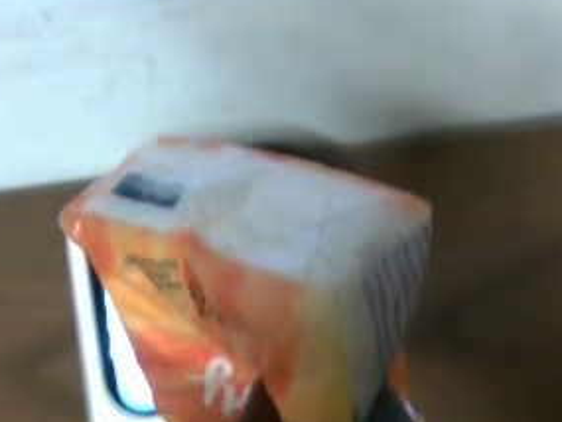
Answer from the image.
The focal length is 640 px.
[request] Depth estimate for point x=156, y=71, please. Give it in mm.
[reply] Depth: 280 mm.
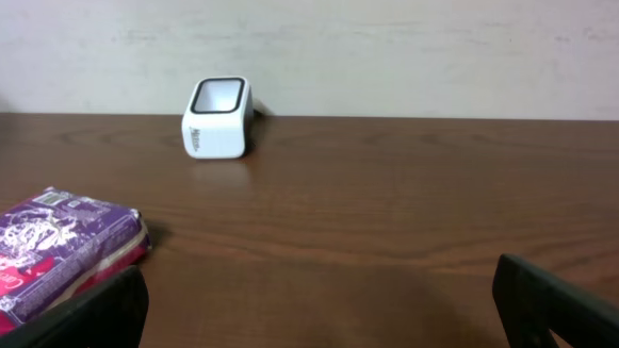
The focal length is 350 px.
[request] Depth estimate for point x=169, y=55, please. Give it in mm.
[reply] Depth: 595 mm.
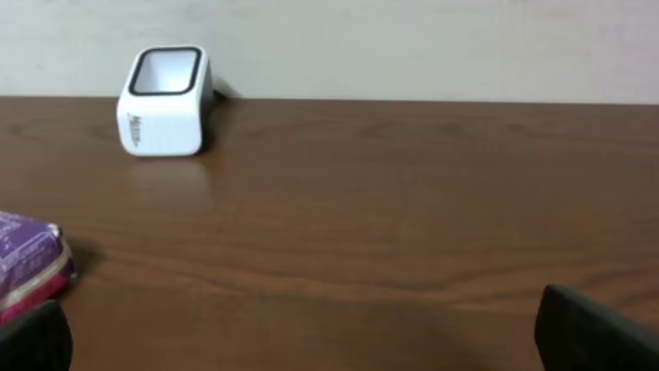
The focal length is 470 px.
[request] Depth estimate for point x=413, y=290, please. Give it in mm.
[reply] Depth: 333 mm.
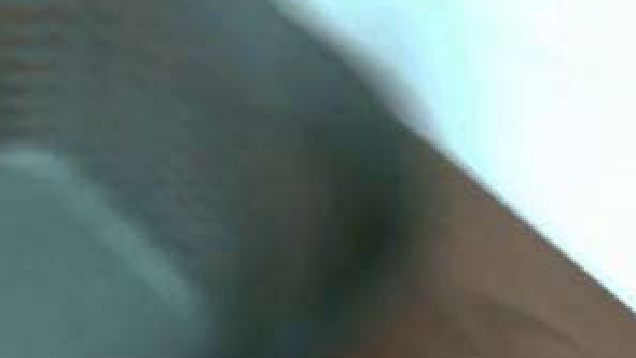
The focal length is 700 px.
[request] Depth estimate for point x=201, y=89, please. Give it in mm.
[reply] Depth: 361 mm.
